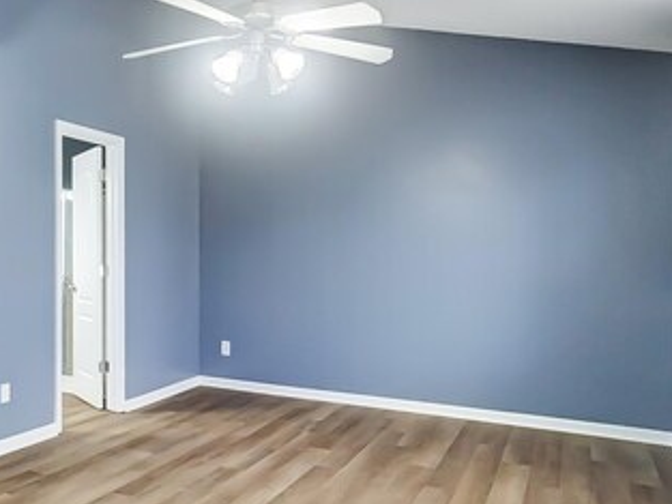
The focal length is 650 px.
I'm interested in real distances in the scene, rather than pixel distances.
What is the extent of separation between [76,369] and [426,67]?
3819 millimetres

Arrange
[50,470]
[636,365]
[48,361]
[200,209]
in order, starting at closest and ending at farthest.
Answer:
[50,470] → [48,361] → [636,365] → [200,209]

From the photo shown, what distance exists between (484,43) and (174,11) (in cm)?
248

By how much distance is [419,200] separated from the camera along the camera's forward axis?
5.53 meters

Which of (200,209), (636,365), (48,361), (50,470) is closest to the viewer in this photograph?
(50,470)

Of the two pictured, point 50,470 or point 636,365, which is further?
point 636,365

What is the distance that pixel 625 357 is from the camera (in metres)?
5.07

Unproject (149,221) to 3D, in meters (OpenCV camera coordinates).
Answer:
(-1.55, -0.25, 5.27)

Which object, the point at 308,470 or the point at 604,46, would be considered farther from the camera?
the point at 604,46

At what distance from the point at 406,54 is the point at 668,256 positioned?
2.39m

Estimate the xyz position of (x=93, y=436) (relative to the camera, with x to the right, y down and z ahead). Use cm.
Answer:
(-167, 128, 420)

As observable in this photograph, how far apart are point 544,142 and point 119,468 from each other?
149 inches

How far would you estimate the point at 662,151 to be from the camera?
505 centimetres

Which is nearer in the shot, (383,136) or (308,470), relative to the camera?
(308,470)

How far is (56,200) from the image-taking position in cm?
416

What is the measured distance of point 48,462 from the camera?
3584mm

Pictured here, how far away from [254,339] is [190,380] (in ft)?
2.38

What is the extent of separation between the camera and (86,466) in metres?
3.58

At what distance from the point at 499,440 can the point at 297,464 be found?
1.59 m

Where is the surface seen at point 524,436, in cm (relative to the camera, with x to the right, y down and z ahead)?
(131, 134, 496)

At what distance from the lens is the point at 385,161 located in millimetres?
5623

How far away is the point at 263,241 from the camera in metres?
5.94

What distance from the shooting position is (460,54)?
5.48 m
